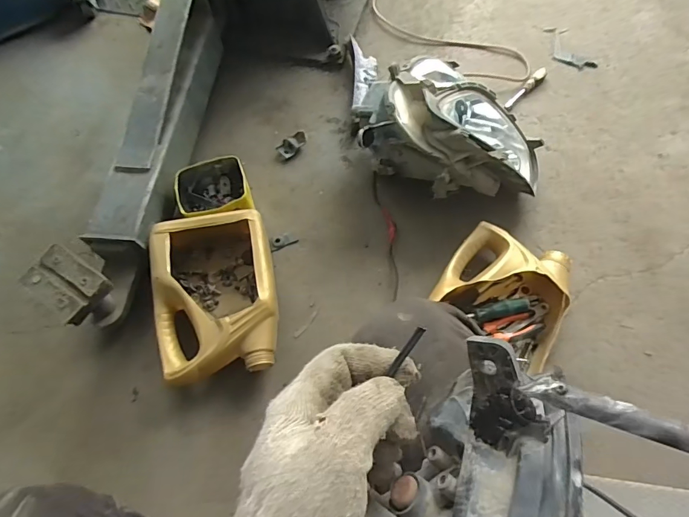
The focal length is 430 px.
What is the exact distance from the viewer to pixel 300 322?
81.7 centimetres

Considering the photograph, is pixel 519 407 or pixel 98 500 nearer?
pixel 519 407

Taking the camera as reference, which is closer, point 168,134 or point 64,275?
point 64,275

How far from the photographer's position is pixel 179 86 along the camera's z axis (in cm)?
89.5

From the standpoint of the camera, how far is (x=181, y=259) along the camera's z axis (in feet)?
2.864

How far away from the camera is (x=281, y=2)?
1050 millimetres

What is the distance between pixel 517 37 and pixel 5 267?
1364 millimetres

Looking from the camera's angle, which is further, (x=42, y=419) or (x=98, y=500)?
(x=42, y=419)

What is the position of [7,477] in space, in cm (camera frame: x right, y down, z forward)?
(-54.3, 35.3, 69.1)

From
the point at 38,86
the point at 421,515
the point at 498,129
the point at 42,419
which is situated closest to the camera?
the point at 421,515

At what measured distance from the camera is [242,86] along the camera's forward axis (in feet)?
3.513

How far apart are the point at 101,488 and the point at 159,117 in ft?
2.208

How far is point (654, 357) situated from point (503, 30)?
0.896 metres

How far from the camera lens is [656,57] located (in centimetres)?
106.0

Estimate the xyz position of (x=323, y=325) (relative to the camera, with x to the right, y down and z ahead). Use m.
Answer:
(-0.041, 0.130, 0.823)

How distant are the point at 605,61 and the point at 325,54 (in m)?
0.702

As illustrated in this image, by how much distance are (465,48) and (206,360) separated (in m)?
0.981

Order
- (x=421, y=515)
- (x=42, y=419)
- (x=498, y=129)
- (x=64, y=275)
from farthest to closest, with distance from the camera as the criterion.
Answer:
(x=498, y=129) > (x=42, y=419) > (x=64, y=275) > (x=421, y=515)

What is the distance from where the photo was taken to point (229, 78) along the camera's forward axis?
1080 mm

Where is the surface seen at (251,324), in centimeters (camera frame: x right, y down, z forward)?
(-15.4, 10.9, 70.6)

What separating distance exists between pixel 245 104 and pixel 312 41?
0.779 feet

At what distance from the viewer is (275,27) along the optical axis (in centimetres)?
108.5

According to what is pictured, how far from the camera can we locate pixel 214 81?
3.463ft
